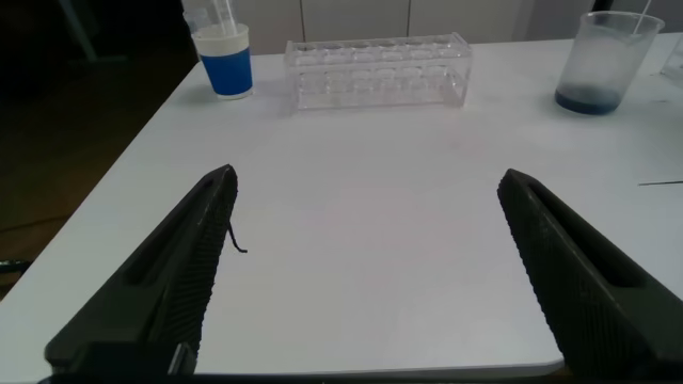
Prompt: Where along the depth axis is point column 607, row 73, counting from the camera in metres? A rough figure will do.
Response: Roughly 0.40 metres.

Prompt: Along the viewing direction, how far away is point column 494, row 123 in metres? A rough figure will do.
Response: Roughly 0.43 metres.

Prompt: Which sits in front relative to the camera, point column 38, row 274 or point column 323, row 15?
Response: Point column 38, row 274.

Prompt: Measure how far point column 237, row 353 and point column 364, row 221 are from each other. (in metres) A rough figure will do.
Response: Roughly 0.15 metres.

